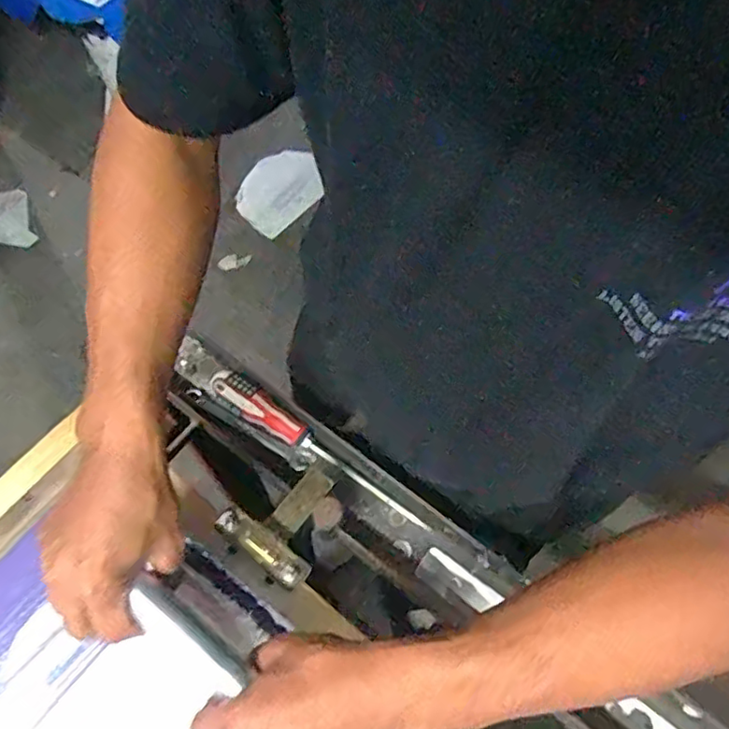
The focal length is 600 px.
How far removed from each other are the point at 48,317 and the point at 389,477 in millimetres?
1512

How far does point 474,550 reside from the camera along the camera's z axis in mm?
512

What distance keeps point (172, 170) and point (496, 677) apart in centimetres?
35.0

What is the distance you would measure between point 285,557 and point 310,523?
3.2cm

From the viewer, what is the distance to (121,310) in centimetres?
37.7

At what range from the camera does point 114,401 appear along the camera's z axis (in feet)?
1.253

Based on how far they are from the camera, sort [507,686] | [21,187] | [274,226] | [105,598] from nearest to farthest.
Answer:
[507,686] < [105,598] < [274,226] < [21,187]

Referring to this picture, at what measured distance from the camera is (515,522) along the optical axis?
0.506 meters

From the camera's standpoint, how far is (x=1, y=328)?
162.0cm

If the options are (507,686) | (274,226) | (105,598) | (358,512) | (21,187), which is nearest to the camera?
(507,686)

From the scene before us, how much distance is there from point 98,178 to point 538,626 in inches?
14.65

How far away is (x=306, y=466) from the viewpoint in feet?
1.809

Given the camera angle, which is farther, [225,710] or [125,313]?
[125,313]

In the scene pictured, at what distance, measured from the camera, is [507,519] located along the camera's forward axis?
1.664 ft

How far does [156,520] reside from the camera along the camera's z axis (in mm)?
383

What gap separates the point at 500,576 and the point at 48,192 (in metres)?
1.761

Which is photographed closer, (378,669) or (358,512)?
(378,669)

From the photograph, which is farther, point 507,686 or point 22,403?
point 22,403

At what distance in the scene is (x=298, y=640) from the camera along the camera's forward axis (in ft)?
1.182

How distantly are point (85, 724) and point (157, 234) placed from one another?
37.5cm

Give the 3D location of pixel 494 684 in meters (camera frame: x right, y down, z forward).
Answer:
(0.068, 0.167, 0.313)

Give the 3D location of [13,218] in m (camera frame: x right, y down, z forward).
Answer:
(-0.969, -0.404, 1.657)

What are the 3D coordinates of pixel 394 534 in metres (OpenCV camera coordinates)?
(0.027, 0.148, 0.524)
